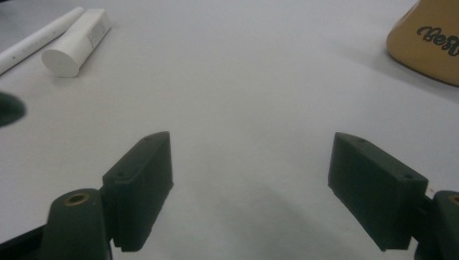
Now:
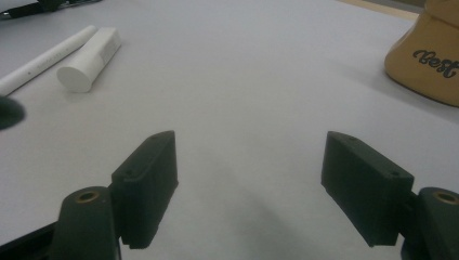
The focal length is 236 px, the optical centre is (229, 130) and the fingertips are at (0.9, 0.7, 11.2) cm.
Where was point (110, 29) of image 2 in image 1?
[99, 11]
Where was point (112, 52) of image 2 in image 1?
[100, 35]
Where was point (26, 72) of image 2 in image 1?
[10, 56]
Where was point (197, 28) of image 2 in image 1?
[191, 10]
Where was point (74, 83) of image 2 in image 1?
[60, 68]
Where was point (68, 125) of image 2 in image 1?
[56, 111]
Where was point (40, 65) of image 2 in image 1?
[25, 49]
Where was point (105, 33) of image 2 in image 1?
[93, 14]
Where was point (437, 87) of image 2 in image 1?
[442, 66]
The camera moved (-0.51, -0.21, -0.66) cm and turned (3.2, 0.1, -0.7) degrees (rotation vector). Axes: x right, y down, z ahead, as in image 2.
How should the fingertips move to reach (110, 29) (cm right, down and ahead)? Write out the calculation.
In image 1: (99, 11)
Lens distortion: small
Corrected for the turn = (99, 11) rotated by (-3.2, -0.1, 0.7) degrees = (103, 25)
Shift in x = 103 - 110 = -7 px, too small to triangulate
Depth by eye ≈ 25.3 cm
Right of the camera = (x - centre x) · depth / focal length = (110 - 229) · 25.3 / 236 = -12.8 cm
Down from the camera = (y - centre y) · depth / focal length = (29 - 130) · 25.3 / 236 = -10.8 cm
From the fingertips = (right, down, depth) - fingertips = (-12.8, -10.8, 25.3) - (0.9, 0.7, 11.2) = (-13.7, -11.5, 14.1) cm
Would closing now pinch that exact spot? no
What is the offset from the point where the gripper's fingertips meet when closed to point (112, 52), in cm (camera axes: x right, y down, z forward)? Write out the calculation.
In image 1: (100, 35)
Lens distortion: small
Corrected for the turn = (100, 35) rotated by (-3.2, -0.1, 0.7) degrees = (103, 48)
Shift in x = 103 - 112 = -9 px, too small to triangulate
Depth by eye ≈ 24.5 cm
Right of the camera ≈ -12.3 cm
Down from the camera ≈ -8.1 cm
From the fingertips = (right, down, depth) - fingertips = (-12.3, -8.1, 24.5) - (0.9, 0.7, 11.2) = (-13.2, -8.8, 13.3) cm
Would closing now pinch that exact spot? no
